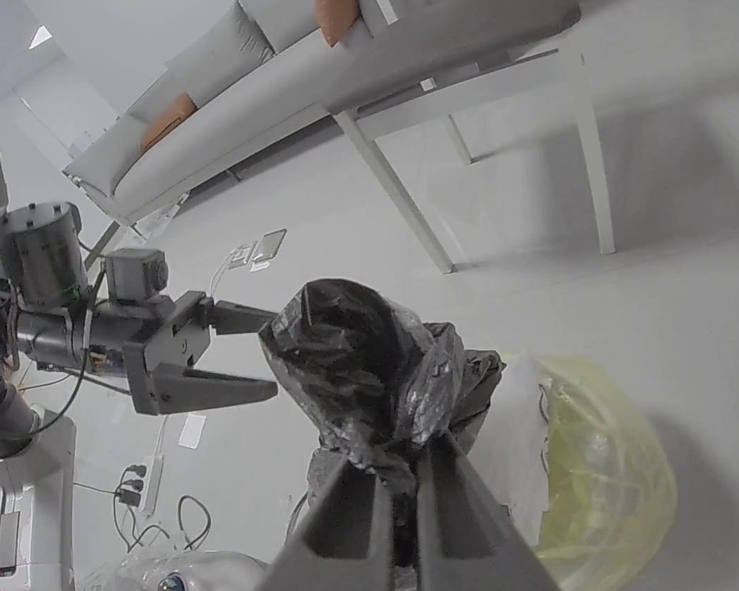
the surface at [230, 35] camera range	64.5 inches
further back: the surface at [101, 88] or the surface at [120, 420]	The surface at [101, 88]
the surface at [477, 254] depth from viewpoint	29.8 inches
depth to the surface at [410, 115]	18.8 inches
